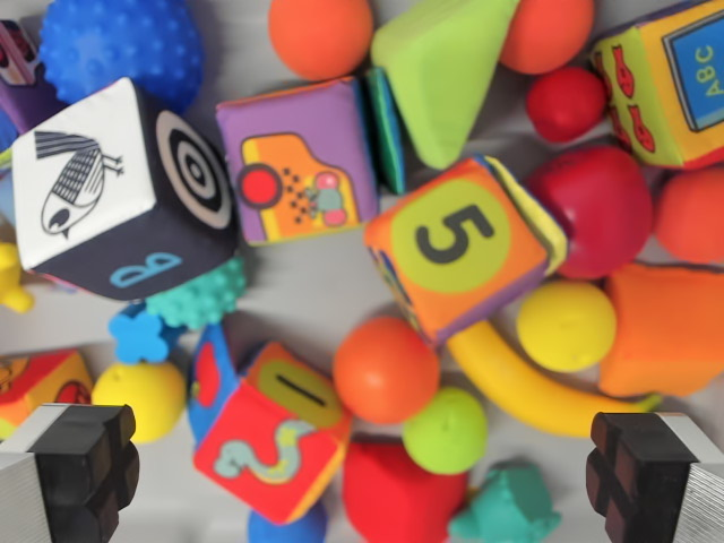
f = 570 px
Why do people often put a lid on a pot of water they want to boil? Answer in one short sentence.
A lid keeps the heat in, so the water boils sooner.

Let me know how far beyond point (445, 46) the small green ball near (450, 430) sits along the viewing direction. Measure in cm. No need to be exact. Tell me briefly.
Roughly 10cm farther from the camera.

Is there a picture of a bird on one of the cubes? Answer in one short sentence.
Yes, one of the cubes has a bird drawn on it.

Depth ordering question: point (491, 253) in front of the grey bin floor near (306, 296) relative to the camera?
yes

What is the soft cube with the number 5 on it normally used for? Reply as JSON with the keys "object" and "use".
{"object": "soft cube with the number 5", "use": "children's play and learning"}

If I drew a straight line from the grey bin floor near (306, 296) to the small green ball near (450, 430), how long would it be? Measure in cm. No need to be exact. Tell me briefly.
14cm

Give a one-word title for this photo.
Toys

